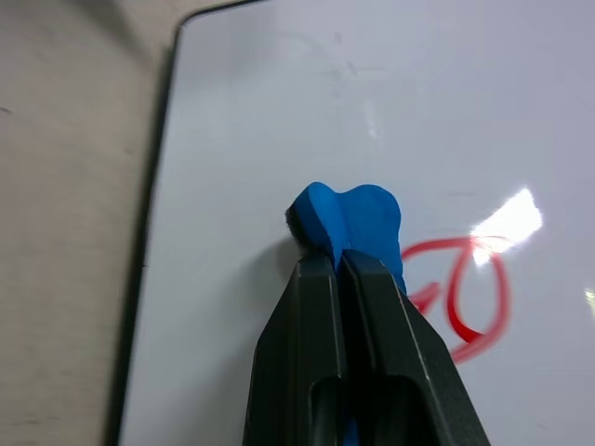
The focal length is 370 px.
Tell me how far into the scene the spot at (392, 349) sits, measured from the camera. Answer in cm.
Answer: Roughly 6.0 cm from the viewpoint.
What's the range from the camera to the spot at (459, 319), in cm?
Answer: It's 10.6 cm away.
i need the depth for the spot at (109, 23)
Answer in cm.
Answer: 17.7 cm or so.
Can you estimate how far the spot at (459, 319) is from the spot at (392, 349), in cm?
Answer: ~5.6 cm
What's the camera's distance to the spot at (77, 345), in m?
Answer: Maybe 0.121 m.
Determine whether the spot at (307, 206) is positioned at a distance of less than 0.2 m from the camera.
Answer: yes
